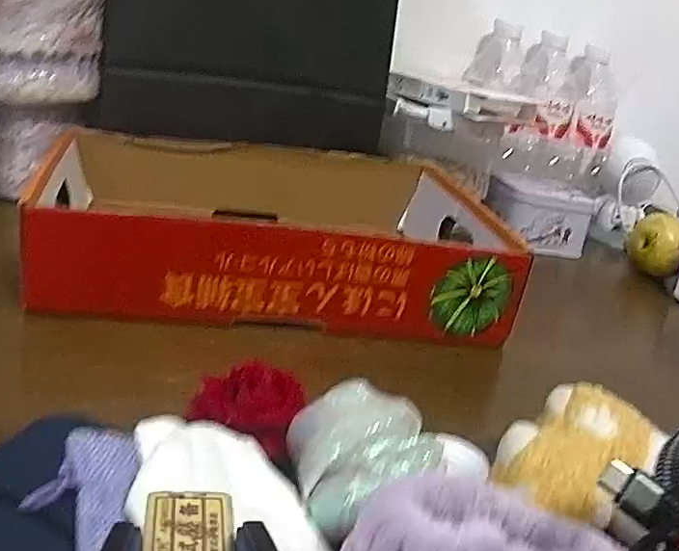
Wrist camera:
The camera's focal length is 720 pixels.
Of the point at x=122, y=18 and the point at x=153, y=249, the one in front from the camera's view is the point at x=153, y=249.
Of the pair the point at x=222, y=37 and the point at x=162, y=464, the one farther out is the point at x=222, y=37.
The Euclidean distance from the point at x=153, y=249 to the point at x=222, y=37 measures 27.8 centimeters.
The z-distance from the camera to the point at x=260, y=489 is 26.9 centimeters.
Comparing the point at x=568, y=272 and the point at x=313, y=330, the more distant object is the point at x=568, y=272.
